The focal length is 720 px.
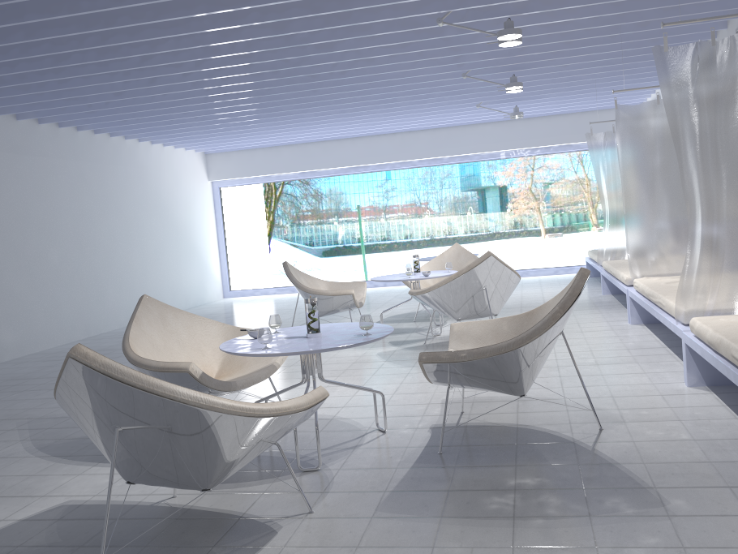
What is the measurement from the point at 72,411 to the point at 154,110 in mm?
6299

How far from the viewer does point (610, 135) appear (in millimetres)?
8094

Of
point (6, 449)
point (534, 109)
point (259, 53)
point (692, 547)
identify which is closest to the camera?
point (692, 547)

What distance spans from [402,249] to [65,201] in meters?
6.48

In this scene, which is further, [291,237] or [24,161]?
[291,237]

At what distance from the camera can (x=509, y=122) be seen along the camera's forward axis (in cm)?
1102

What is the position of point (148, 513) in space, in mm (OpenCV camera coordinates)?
(-856, 915, 2818)

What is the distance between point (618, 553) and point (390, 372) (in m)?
2.95

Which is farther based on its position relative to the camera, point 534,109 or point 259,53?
point 534,109

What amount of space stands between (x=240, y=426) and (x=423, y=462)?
1099mm

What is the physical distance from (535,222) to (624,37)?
6624 millimetres

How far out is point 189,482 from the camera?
237 centimetres

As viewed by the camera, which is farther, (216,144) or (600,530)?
(216,144)

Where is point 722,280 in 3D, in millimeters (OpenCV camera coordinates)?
(1938, 18, 3892)

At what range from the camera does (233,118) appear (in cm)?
899

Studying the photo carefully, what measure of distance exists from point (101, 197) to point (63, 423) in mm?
5244

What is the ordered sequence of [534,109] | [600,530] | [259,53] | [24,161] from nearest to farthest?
[600,530] < [259,53] < [24,161] < [534,109]

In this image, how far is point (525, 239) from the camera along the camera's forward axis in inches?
507

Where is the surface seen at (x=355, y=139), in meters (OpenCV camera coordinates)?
(-0.21, -2.22, 11.55)

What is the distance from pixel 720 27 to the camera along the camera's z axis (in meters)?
6.14

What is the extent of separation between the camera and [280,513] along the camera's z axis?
8.80ft

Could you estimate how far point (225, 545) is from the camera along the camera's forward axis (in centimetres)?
245

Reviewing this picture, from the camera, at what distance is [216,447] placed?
2284 mm
